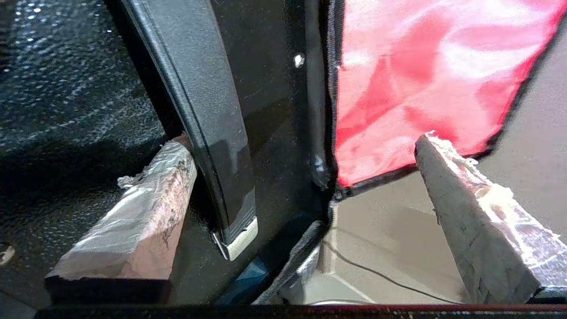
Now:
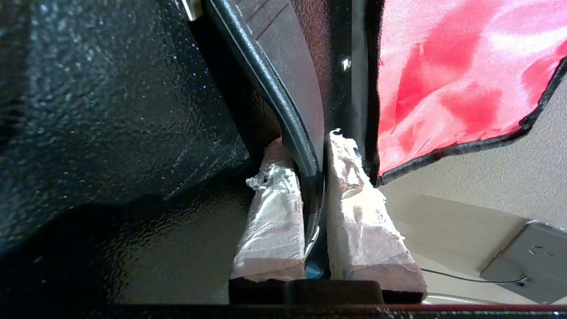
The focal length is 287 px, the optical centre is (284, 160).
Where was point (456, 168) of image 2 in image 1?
hidden
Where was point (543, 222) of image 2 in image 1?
hidden
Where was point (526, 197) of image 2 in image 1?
hidden
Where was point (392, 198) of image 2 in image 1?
[377, 210]
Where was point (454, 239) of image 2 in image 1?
[435, 257]
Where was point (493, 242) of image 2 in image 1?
hidden
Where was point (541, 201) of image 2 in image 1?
hidden
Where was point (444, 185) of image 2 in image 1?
[427, 200]
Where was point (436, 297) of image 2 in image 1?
hidden
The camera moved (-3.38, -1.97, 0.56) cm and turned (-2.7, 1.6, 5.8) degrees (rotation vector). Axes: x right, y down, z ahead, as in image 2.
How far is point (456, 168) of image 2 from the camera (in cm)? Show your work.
Same point in image 1: hidden, so can't triangulate
Estimated depth ≈ 37.2 cm
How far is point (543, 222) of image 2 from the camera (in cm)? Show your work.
Same point in image 1: hidden, so can't triangulate
Estimated depth ≈ 35.1 cm
